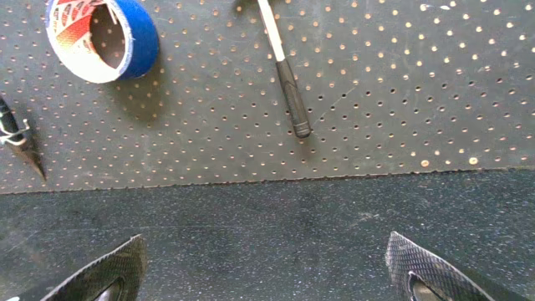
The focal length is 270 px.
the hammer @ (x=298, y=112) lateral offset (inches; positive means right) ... +1.3
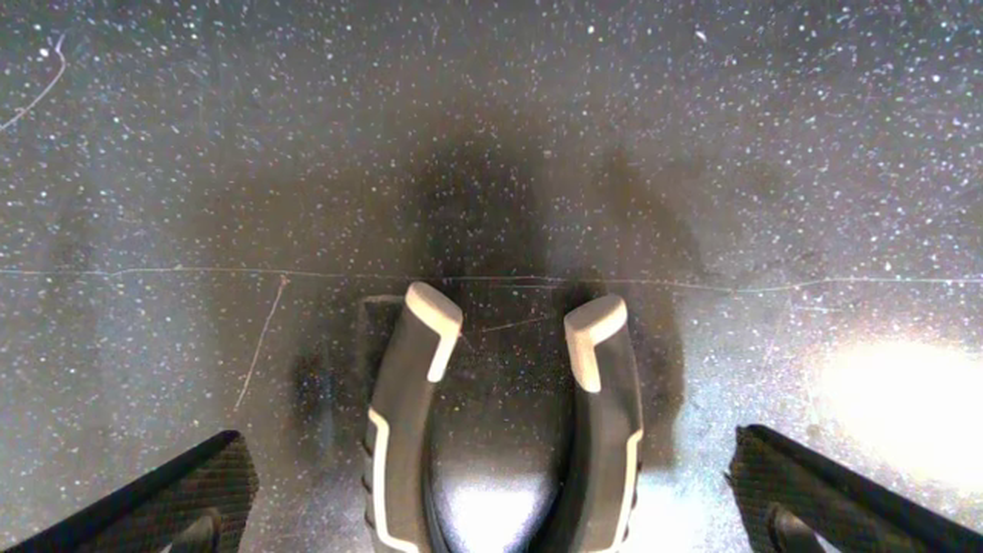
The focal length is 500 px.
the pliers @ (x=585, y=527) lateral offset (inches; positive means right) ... +0.8
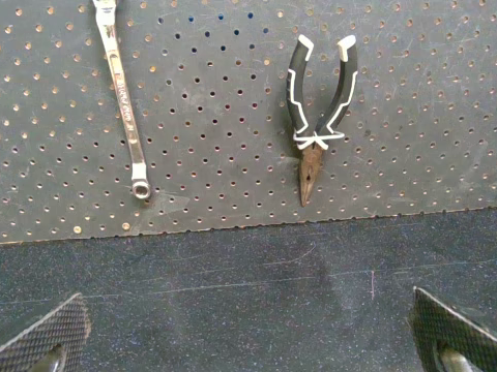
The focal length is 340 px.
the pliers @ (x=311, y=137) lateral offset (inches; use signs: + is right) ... +2.0
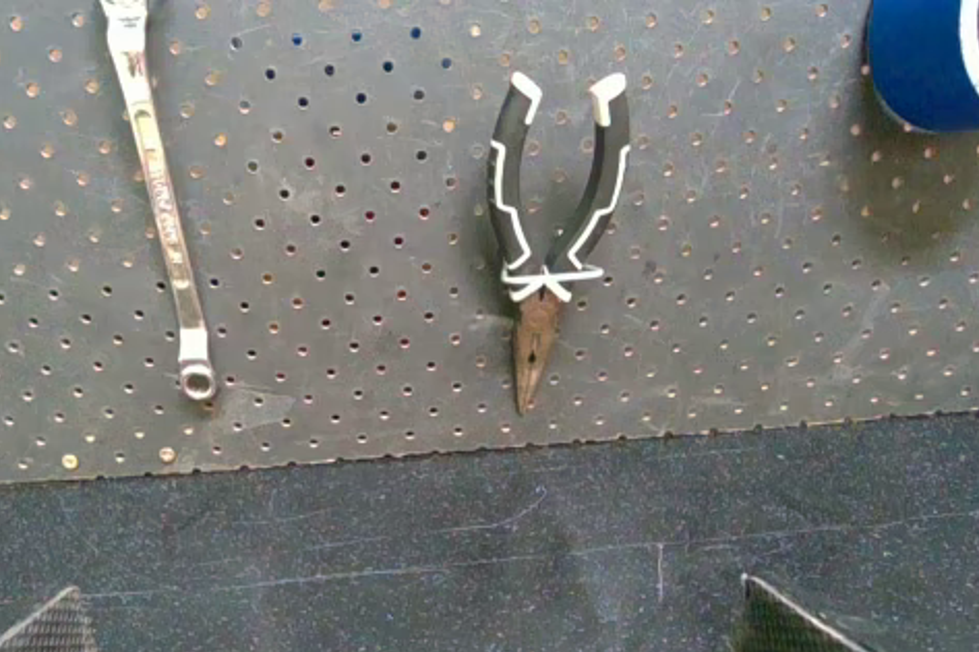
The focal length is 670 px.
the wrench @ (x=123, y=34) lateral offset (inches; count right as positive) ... -4.9
